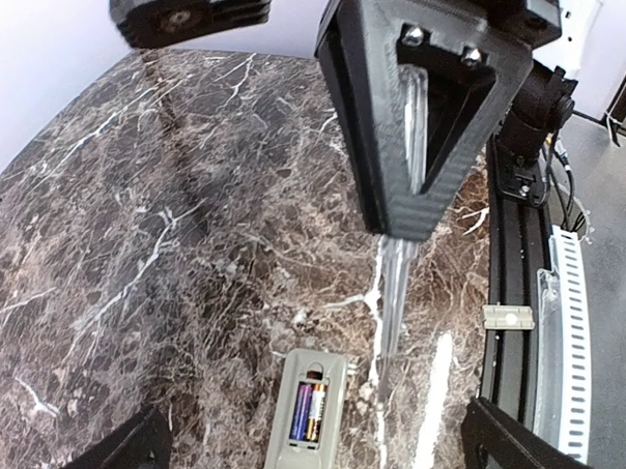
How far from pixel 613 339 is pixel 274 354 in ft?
1.163

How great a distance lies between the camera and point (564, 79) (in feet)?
0.964

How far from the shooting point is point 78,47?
52.5 centimetres

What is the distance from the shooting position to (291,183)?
394 mm

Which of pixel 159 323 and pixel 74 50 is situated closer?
pixel 159 323

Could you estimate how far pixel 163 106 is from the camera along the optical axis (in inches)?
19.40

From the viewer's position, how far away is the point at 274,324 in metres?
0.297

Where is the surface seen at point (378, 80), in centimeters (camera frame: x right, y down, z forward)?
(1.9, -4.5, 9.6)

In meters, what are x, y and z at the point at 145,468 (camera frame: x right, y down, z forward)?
(-0.046, 0.065, 0.076)

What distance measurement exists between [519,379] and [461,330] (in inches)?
2.90

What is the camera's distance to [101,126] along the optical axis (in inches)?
18.49

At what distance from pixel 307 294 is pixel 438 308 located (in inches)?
4.78

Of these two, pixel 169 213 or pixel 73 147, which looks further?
pixel 73 147

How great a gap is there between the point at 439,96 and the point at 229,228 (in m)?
0.272

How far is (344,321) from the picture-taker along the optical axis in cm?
30.0

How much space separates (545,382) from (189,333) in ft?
1.066

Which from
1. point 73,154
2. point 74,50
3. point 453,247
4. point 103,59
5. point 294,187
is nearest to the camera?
point 453,247

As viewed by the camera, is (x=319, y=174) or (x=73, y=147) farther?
(x=73, y=147)

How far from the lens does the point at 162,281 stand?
12.55 inches

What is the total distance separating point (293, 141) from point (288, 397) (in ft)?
1.010

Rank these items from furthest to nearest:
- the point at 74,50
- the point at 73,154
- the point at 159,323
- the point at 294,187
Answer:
the point at 74,50 → the point at 73,154 → the point at 294,187 → the point at 159,323

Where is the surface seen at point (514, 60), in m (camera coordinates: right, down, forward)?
(0.070, -0.060, 0.100)

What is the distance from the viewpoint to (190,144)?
436 mm
